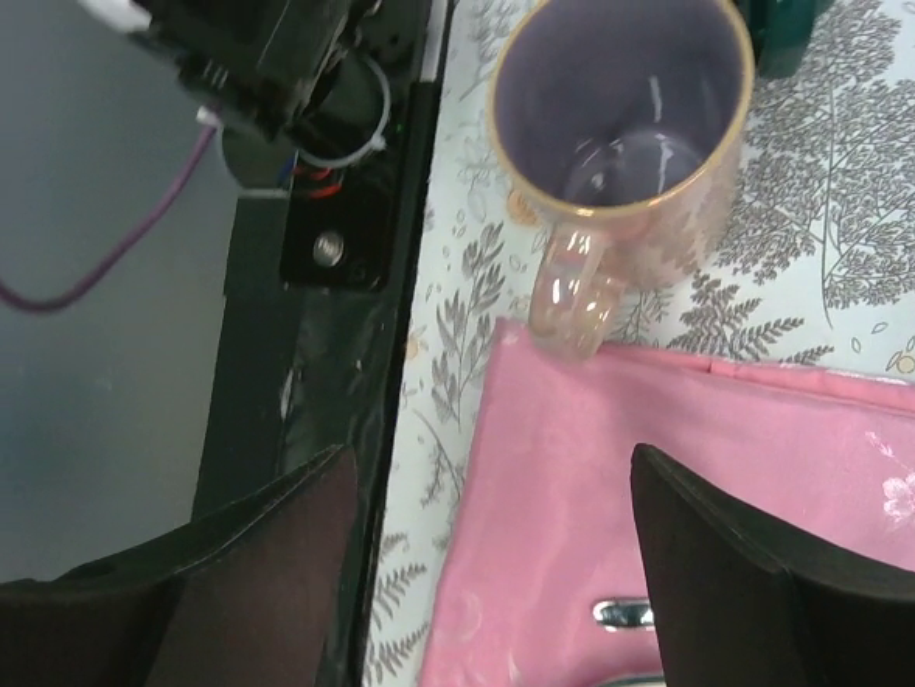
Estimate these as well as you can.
The lavender mug seen at (622,117), left or right of the fingertips, and how much? No need to be exact.
56 mm to the right.
fingertips to the lavender mug seen at (622,117), forward component along the tool axis only? No need to be exact.
Roughly 184 mm.
